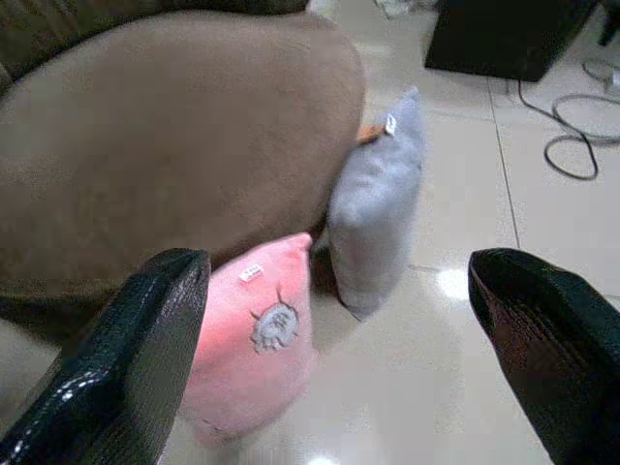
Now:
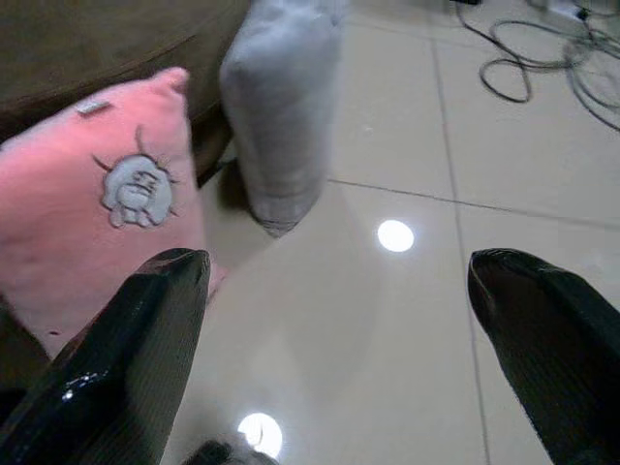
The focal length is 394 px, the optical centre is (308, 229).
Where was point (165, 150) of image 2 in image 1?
[293, 296]
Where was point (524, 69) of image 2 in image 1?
[589, 144]
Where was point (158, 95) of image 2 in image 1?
[290, 257]
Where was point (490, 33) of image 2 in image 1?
[552, 110]
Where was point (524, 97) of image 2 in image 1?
[591, 174]
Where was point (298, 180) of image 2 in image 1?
[384, 279]
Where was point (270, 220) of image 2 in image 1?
[356, 306]
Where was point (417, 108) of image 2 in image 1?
[483, 192]
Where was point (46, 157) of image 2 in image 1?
[222, 313]
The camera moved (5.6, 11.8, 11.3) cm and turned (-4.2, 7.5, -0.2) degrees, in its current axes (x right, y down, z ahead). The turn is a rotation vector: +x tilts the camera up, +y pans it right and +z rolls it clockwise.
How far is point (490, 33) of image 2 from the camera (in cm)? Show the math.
In image 1: (552, 110)
Lens distortion: small
With the camera's turn undone = (552, 110) rotated by (4.2, -7.5, 0.2) degrees = (491, 88)
Disparity in y = 88 - 33 = 55 px
Pixels from centre = 88 - 229 = -141 px
Depth = (focal length · move down - pixels from centre · move ahead) / disparity = (394 · 11.8 - (-141) · 11.3) / 55 = (4649.2 - (-1593.3)) / 55 = 6242.5 / 55 = 113.5 cm
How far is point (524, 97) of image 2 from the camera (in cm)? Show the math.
In image 1: (591, 174)
Lens distortion: small
With the camera's turn undone = (591, 174) rotated by (4.2, -7.5, 0.2) degrees = (522, 151)
Disparity in y = 151 - 97 = 54 px
Pixels from centre = 151 - 229 = -78 px
Depth = (focal length · move down - pixels from centre · move ahead) / disparity = (394 · 11.8 - (-78) · 11.3) / 54 = (4649.2 - (-881.4)) / 54 = 5530.6 / 54 = 102.4 cm
